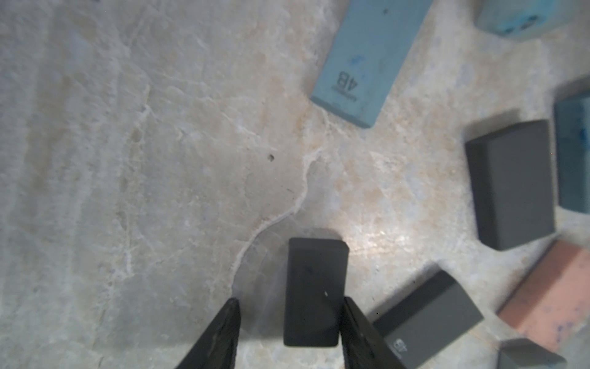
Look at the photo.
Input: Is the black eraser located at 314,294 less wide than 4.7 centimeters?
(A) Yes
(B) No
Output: A
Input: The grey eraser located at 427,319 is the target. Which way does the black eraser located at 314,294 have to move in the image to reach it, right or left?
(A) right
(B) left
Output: A
